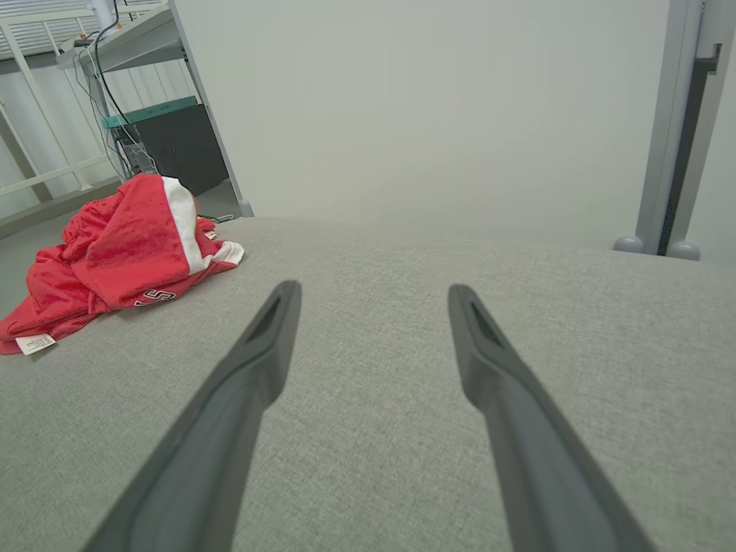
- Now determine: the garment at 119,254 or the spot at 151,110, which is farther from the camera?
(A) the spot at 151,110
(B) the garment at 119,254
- (A) the spot at 151,110
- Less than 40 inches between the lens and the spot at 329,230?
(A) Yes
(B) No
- (A) Yes
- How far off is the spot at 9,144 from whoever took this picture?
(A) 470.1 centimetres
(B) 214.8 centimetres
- (B) 214.8 centimetres
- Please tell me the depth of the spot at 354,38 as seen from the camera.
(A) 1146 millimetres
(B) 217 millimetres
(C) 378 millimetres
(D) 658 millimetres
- (D) 658 millimetres
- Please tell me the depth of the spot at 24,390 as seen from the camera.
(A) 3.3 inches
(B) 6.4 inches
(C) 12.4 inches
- (C) 12.4 inches
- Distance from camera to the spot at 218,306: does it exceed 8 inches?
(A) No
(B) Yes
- (B) Yes
